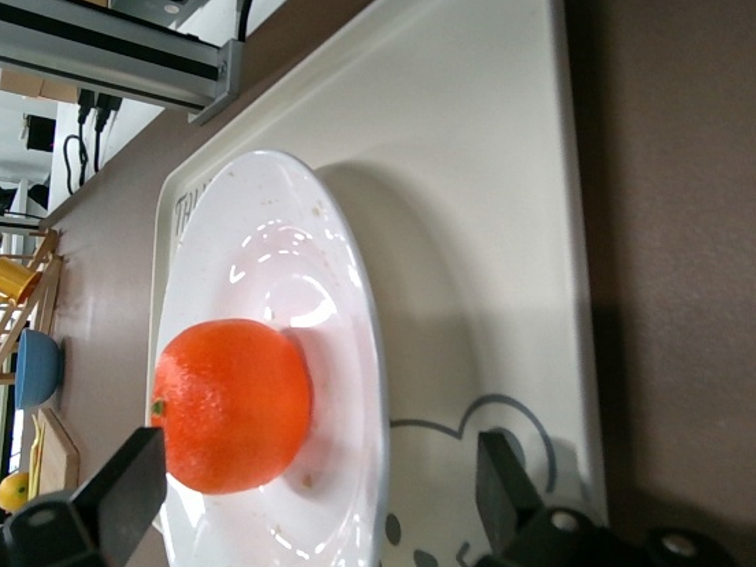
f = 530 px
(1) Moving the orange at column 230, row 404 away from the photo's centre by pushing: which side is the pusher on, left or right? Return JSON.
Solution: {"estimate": "right"}
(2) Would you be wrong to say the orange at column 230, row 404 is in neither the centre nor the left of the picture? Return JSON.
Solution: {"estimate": "yes"}
